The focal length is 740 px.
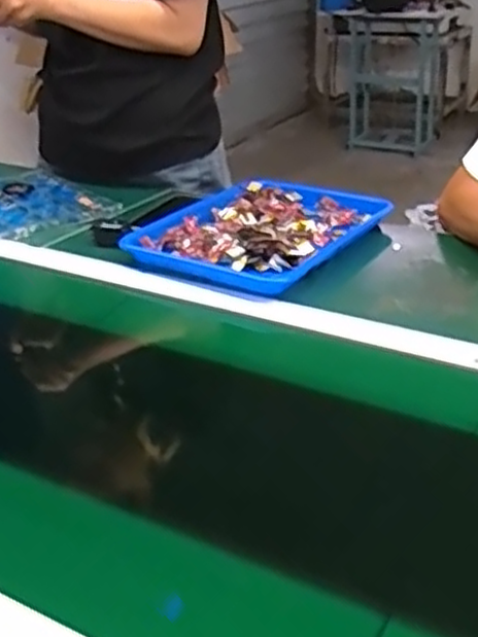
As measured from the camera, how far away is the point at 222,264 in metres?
0.860

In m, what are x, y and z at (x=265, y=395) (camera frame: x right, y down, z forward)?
(0.048, 0.141, 1.366)

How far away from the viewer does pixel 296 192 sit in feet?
3.458

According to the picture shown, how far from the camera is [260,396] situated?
1369mm

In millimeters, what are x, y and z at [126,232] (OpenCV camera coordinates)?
(-140, -108, 929)

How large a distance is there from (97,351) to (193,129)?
0.407 meters

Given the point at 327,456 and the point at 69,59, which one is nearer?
the point at 69,59

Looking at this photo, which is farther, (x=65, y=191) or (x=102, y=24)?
(x=65, y=191)

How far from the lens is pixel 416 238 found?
0.971m

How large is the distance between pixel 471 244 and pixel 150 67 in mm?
542

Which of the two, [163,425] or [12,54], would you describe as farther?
[12,54]

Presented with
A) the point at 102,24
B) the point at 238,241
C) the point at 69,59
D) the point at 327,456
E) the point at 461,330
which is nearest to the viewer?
the point at 461,330

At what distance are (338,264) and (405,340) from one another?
0.202 meters

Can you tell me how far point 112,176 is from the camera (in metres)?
1.184

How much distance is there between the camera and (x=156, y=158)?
3.775ft

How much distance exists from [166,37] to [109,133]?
0.586 ft

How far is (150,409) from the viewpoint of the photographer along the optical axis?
1475 millimetres

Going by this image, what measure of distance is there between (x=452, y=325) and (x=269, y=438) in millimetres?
657

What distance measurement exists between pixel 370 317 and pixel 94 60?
0.617 m

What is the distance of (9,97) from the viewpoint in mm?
2509

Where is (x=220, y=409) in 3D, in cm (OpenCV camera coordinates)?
(-3.4, 17.0, 140.9)

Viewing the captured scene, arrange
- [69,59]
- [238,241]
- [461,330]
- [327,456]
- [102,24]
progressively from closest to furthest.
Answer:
[461,330] → [238,241] → [102,24] → [69,59] → [327,456]

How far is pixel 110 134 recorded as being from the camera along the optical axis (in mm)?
1161
